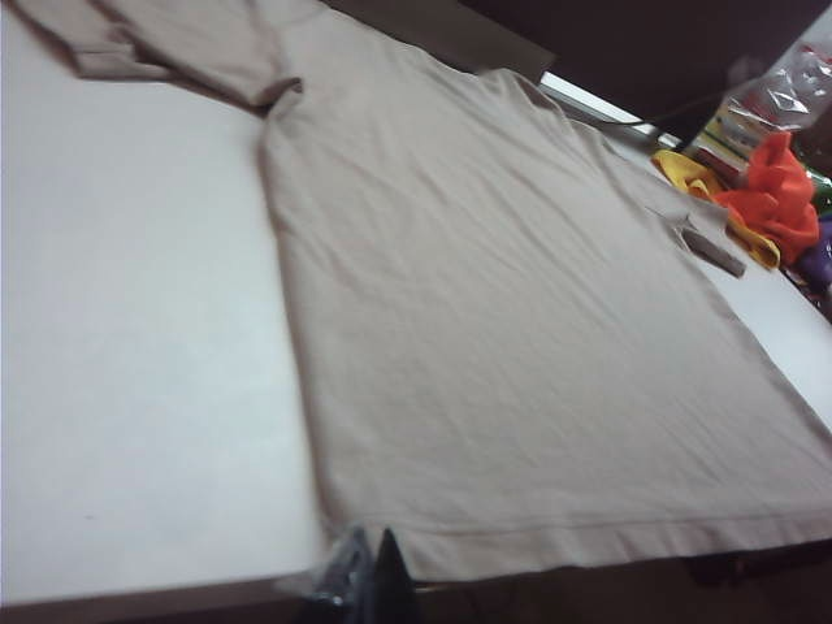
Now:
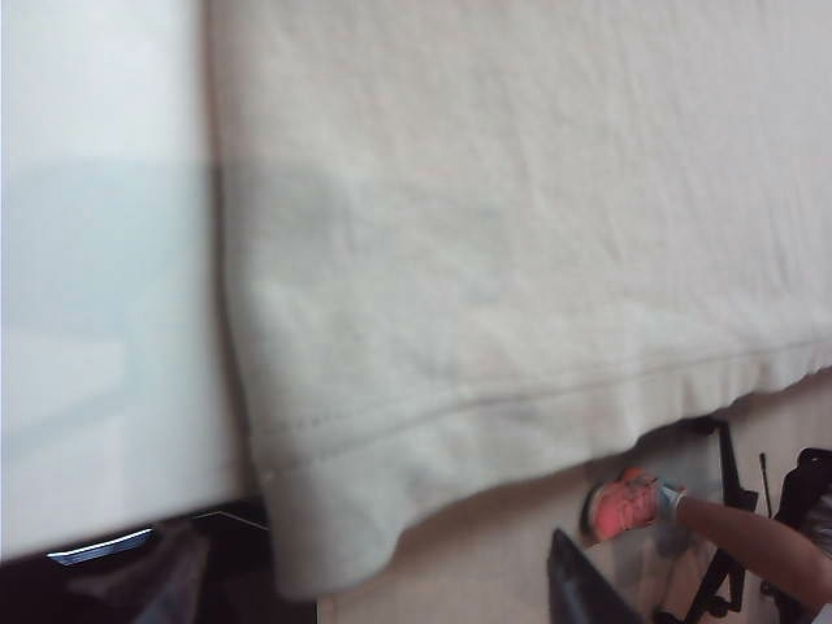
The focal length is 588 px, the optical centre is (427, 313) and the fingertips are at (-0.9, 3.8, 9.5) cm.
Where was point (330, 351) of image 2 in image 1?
[364, 496]
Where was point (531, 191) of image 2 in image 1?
[462, 437]
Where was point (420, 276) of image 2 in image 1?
[405, 475]
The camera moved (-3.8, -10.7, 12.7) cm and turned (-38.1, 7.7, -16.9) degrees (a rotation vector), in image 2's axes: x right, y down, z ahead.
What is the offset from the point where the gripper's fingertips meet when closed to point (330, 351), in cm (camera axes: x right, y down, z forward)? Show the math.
Match in image 1: (364, 496)
Lens distortion: small
Corrected for the turn = (364, 496) rotated by (38.1, -7.7, 16.9) degrees = (285, 52)
Shift in y = 52 - 351 = -299 px
Pixels from centre = 52 - 313 = -261 px
Depth = (focal length * move down - pixels from centre * move ahead) / shift = (588 * (-10.7) - (-261) * 12.7) / (-299) = (-6291.6 - (-3314.7)) / (-299) = -2976.9 / (-299) = 10.0 cm
Right of the camera = (x - centre x) * depth / focal length = (330 - 427) * 10.0 / 588 = -1.6 cm
Down from the camera = (y - centre y) * depth / focal length = (351 - 313) * 10.0 / 588 = 0.6 cm
Offset = (right, down, depth) - fingertips = (-1.6, 0.6, 10.0) - (-0.9, 3.8, 9.5) = (-0.7, -3.2, 0.5) cm
If I closed now, would that point be between the fingertips? no
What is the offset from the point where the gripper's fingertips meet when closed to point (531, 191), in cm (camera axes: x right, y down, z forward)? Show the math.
Match in image 1: (462, 437)
Lens distortion: small
Corrected for the turn = (462, 437) rotated by (38.1, -7.7, 16.9) degrees = (403, 22)
Shift in y = 22 - 191 = -169 px
Pixels from centre = 22 - 313 = -291 px
Depth = (focal length * move down - pixels from centre * move ahead) / shift = (588 * (-10.7) - (-291) * 12.7) / (-169) = (-6291.6 - (-3695.7)) / (-169) = -2595.9 / (-169) = 15.4 cm
Right of the camera = (x - centre x) * depth / focal length = (531 - 427) * 15.4 / 588 = 2.7 cm
Down from the camera = (y - centre y) * depth / focal length = (191 - 313) * 15.4 / 588 = -3.2 cm
Offset = (right, down, depth) - fingertips = (2.7, -3.2, 15.4) - (-0.9, 3.8, 9.5) = (3.6, -7.0, 5.9) cm
If I closed now, would that point be between the fingertips? no
